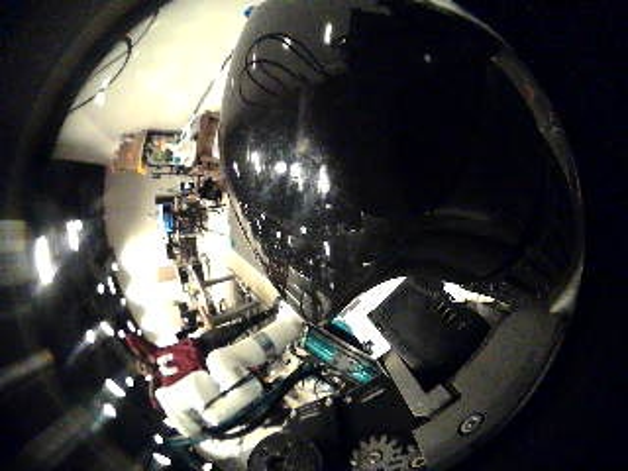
Query: nearer the camera? point (291,334) or point (356,348)
Result: point (356,348)
Query: nearer the camera? point (220,305) or point (291,342)
Result: point (291,342)
Query: nearer the camera? point (191,157) or point (285,338)
Result: point (285,338)
